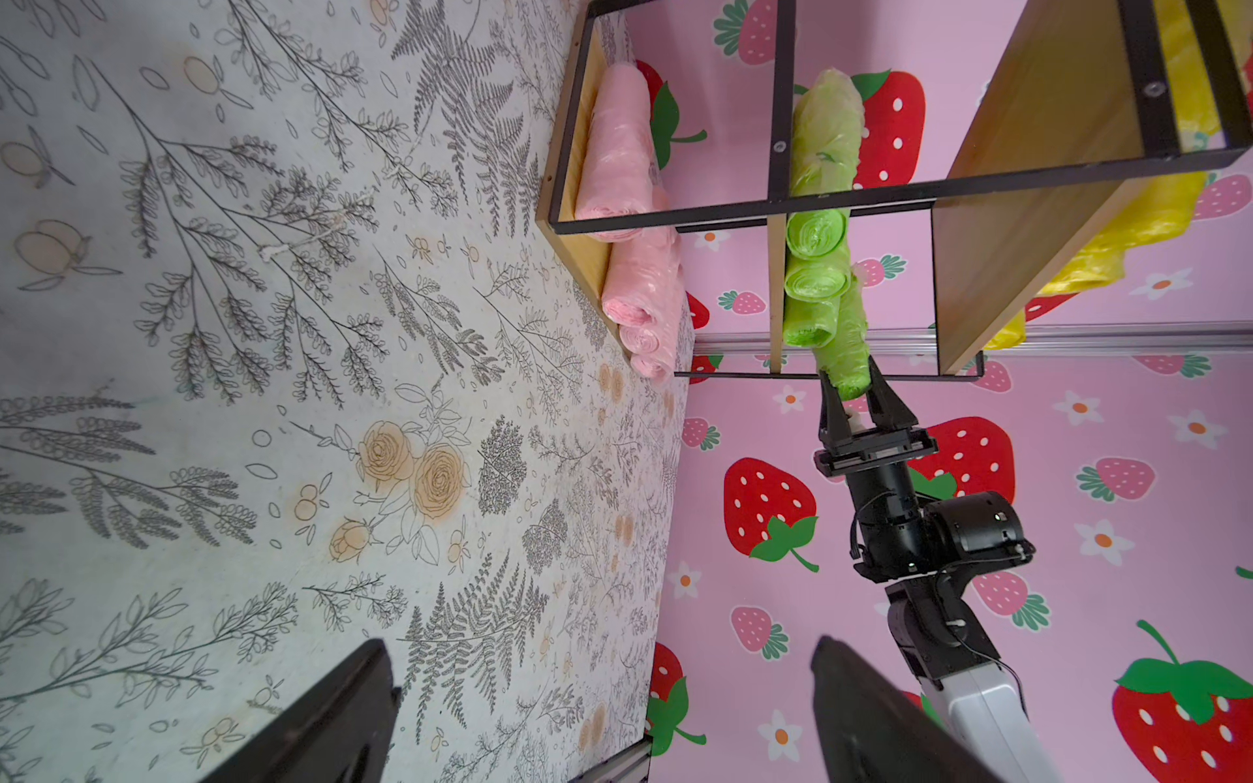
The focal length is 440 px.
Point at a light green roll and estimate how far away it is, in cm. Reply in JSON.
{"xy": [811, 319], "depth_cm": 41.8}
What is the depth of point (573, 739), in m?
0.41
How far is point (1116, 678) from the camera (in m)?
0.57
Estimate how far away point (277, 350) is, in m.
0.16
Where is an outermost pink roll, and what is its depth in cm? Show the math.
Position in the image: (615, 186)
Edges: (588, 141), (651, 140)
Size in the image = √((651 - 588)² + (141 - 140)²) = 63 px
Actual size ≈ 5.3 cm
Distance = focal length · actual size / size in the image = 440 · 5.3 / 63 = 37.0 cm
